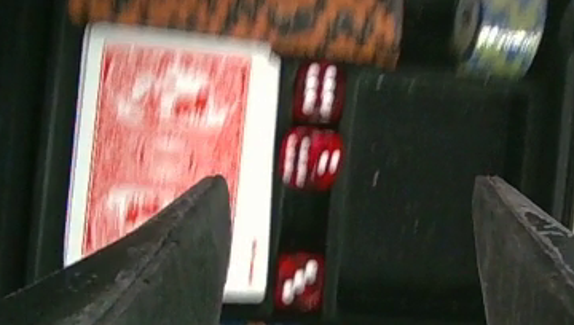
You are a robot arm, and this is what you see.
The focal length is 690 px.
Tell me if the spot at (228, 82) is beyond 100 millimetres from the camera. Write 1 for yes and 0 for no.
1
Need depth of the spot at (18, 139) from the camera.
243 millimetres
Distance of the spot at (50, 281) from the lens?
96 millimetres
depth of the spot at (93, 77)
250 millimetres
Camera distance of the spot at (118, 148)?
252 millimetres
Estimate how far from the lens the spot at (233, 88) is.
252 millimetres
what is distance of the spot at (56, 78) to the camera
241 millimetres
